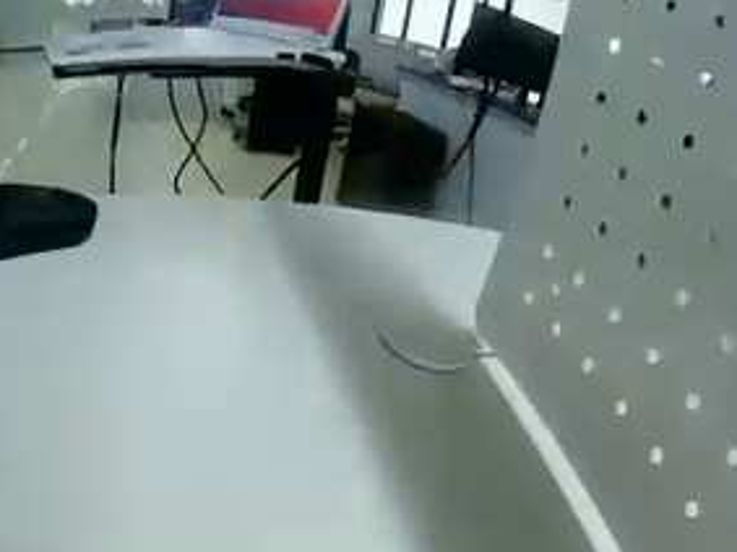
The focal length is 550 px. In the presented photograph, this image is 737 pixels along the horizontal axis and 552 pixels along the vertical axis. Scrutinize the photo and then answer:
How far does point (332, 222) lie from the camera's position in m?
0.42

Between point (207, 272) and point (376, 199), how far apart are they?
2115 millimetres

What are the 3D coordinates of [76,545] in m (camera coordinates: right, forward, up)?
(-0.086, 0.134, -0.080)

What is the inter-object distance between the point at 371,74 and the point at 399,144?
154.3 cm

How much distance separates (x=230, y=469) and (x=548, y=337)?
0.15 meters

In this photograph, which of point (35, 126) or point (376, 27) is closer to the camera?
point (35, 126)

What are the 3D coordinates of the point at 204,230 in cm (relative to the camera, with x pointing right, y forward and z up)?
(-10.6, 35.5, 3.2)

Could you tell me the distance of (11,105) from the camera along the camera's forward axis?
3.49m

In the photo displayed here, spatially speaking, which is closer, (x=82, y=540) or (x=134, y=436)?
(x=82, y=540)

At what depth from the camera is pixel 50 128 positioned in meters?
3.01

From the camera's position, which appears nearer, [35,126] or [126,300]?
[126,300]

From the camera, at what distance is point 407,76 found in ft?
8.96

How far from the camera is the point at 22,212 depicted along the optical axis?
0.28 meters

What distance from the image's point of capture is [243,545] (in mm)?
154

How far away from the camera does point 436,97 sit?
8.181 ft

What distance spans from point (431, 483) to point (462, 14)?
179.88 inches

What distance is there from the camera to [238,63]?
459 millimetres
